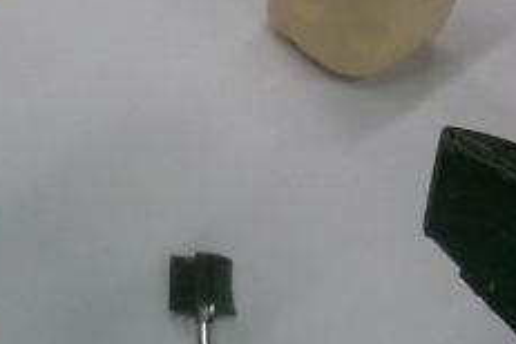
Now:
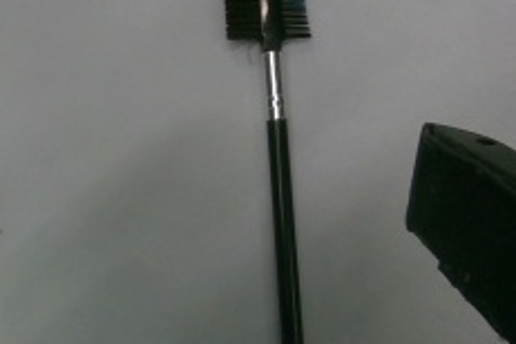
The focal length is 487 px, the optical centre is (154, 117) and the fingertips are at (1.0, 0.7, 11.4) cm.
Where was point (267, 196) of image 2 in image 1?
out of view
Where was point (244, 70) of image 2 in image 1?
[181, 339]
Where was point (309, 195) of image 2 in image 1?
out of view
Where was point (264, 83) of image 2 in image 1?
out of view
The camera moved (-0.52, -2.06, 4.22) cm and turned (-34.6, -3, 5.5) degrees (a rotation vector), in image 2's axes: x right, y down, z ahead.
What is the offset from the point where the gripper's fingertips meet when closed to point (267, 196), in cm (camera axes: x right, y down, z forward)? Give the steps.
In image 1: out of view, so can't triangulate
Depth ≈ 14.1 cm
Right of the camera = (x - centre x) * depth / focal length = (267 - 154) * 14.1 / 487 = 3.3 cm
Down from the camera = (y - centre y) * depth / focal length = (196 - 117) * 14.1 / 487 = 2.3 cm
Offset = (right, down, depth) - fingertips = (3.3, 2.3, 14.1) - (1.0, 0.7, 11.4) = (2.3, 1.6, 2.7) cm
Would closing now pinch that exact spot? no
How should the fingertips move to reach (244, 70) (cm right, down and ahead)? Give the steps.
In image 1: (181, 339)
Lens distortion: small
Corrected for the turn = (181, 339) rotated by (34.6, 3, -5.5) degrees = (210, 26)
Parallax in y = 26 - 70 = -44 px
Pixels from centre = 26 - 117 = -91 px
Depth = (focal length * move down - pixels from centre * move ahead) / parallax = (487 * (-2.06) - (-91) * 4.22) / (-44) = (-1003.22 - (-384.02)) / (-44) = -619.2 / (-44) = 14.1 cm
Right of the camera = (x - centre x) * depth / focal length = (244 - 154) * 14.1 / 487 = 2.6 cm
Down from the camera = (y - centre y) * depth / focal length = (70 - 117) * 14.1 / 487 = -1.4 cm
Offset = (right, down, depth) - fingertips = (2.6, -1.4, 14.1) - (1.0, 0.7, 11.4) = (1.6, -2.1, 2.7) cm
Would closing now pinch that exact spot? no
